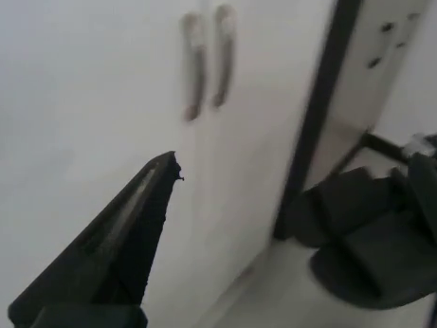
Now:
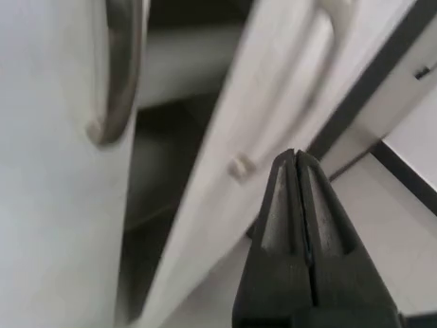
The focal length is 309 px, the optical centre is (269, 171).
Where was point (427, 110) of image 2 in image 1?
[399, 93]
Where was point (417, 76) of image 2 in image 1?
[371, 65]
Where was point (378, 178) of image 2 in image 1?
[379, 162]
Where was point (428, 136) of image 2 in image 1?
[408, 114]
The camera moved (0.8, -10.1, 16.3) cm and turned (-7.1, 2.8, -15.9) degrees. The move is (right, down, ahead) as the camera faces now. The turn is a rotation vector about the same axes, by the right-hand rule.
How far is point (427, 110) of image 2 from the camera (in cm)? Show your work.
Match in image 1: (399, 93)
Lens distortion: small
Corrected for the turn = (399, 93) rotated by (7.1, -2.8, 15.9) degrees = (407, 91)
Shift in x = 407 − 427 = -20 px
Pixels from centre = 407 − 269 = 138 px
Depth = (focal length × move right − pixels from centre × move ahead) ÷ shift = (309 × 0.8 − 138 × 16.3) ÷ (-20) = (247.2 − 2249.4) ÷ (-20) = -2002.2 ÷ (-20) = 100.1 cm
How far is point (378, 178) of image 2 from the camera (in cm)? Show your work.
Match in image 1: (379, 162)
Lens distortion: small
Corrected for the turn = (379, 162) rotated by (7.1, -2.8, 15.9) degrees = (366, 153)
Shift in y = 153 − 178 = -25 px
Pixels from centre = 153 − 171 = -18 px
Depth = (focal length × move down − pixels from centre × move ahead) ÷ shift = (309 × (-10.1) − (-18) × 16.3) ÷ (-25) = (-3120.9 − (-293.4)) ÷ (-25) = -2827.5 ÷ (-25) = 113.1 cm
